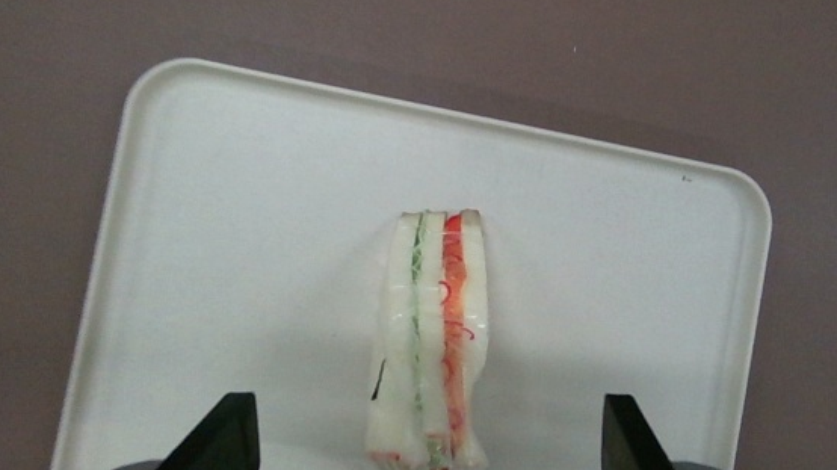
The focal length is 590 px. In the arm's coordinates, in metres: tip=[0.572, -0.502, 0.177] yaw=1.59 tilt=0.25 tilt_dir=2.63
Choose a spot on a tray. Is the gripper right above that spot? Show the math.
Tray: at (219, 238)
Spot straight below the gripper: (421, 340)
Gap right in the picture: about -0.110 m
Gap up in the picture: about 0.048 m
Picture right, in the arm's axes = (cos(yaw), sin(yaw)) = (cos(1.59), sin(1.59)) = (-0.019, 1.000)
Picture up, in the arm's axes = (-sin(yaw), cos(yaw)) = (-1.000, -0.019)
Move = gap right * picture right + gap up * picture up = -0.110 * (-0.019, 1.000) + 0.048 * (-1.000, -0.019) = (-0.046, -0.111) m
Goal = tip + move = (0.572, -0.502) + (-0.046, -0.111) = (0.526, -0.613) m
Length of the move = sqrt((-0.046)^2 + (-0.111)^2) = 0.120 m
Lined up (within 0.02 m)? 0.120 >= 0.02, so no
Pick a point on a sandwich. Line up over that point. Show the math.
Sandwich: at (431, 349)
Spot straight below the gripper: (421, 340)
Gap right in the picture: about 0.004 m
Gap up in the picture: about -0.003 m
Picture right, in the arm's axes = (cos(yaw), sin(yaw)) = (cos(1.59), sin(1.59)) = (-0.019, 1.000)
Picture up, in the arm's axes = (-sin(yaw), cos(yaw)) = (-1.000, -0.019)
Move = gap right * picture right + gap up * picture up = 0.004 * (-0.019, 1.000) + (-0.003) * (-1.000, -0.019) = (0.003, 0.004) m
Goal = tip + move = (0.572, -0.502) + (0.003, 0.004) = (0.575, -0.498) m
Length of the move = sqrt(0.003^2 + 0.004^2) = 0.005 m
Lined up already (within 0.02 m)? 0.005 < 0.02, so yes
